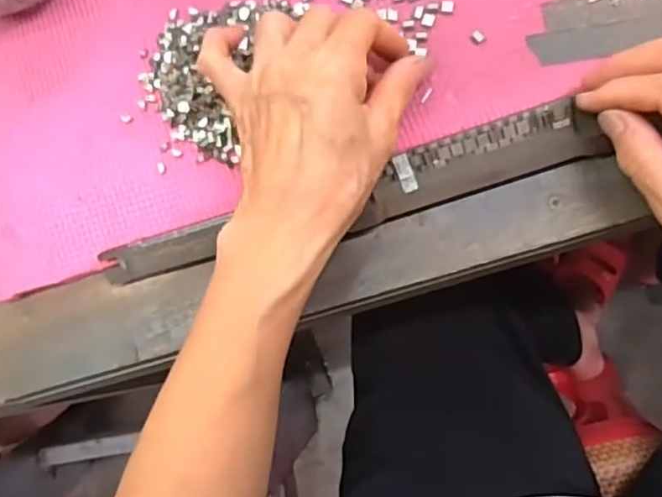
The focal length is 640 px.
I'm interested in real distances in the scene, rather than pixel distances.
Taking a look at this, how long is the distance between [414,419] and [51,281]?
330 millimetres

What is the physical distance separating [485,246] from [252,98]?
0.481ft

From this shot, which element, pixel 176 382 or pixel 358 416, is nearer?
pixel 176 382

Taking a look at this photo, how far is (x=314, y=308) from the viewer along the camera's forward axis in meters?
0.367

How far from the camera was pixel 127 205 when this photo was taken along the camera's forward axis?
0.380m

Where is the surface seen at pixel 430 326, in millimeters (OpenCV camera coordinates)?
(91, 72, 577)

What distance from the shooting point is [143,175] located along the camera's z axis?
1.241 feet

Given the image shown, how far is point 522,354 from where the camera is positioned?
22.14 inches

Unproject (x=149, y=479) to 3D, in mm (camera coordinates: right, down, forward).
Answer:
(-85, 109, 303)

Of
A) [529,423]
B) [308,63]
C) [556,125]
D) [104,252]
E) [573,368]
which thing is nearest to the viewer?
[308,63]

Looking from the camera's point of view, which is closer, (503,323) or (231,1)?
(231,1)

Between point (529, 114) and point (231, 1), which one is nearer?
point (529, 114)

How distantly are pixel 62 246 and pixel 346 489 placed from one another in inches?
12.62

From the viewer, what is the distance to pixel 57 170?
389mm

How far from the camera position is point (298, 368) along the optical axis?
103.9 cm

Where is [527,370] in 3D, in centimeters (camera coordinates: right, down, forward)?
(17.5, 10.9, 56.0)

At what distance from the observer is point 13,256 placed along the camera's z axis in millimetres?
386

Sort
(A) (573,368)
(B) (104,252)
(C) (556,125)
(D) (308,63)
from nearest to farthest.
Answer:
1. (D) (308,63)
2. (C) (556,125)
3. (B) (104,252)
4. (A) (573,368)

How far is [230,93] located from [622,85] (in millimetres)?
187

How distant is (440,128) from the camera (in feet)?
1.139

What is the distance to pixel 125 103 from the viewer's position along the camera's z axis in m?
0.386

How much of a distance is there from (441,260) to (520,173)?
0.207 ft

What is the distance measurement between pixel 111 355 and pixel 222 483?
12.1 centimetres
